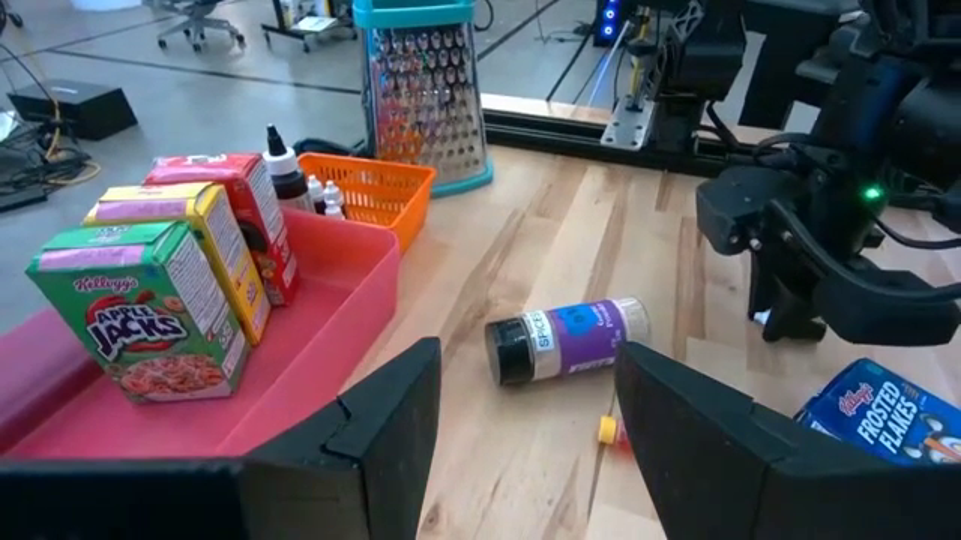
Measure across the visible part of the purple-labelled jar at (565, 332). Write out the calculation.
Real size ≈ 4.6 cm
Edges: (560, 306), (574, 372)
Size in the image = √((574 − 560)² + (372 − 306)²) = 67 px
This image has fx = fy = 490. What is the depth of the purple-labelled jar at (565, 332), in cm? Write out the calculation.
Depth = focal length × real size / size in the image = 490 × 4.6 / 67 = 33.6 cm
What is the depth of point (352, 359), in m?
0.353
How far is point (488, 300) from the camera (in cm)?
41.8
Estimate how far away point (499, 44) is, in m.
3.805
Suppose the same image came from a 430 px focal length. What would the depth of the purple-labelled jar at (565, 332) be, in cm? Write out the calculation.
Depth = focal length × real size / size in the image = 430 × 4.6 / 67 = 29.5 cm
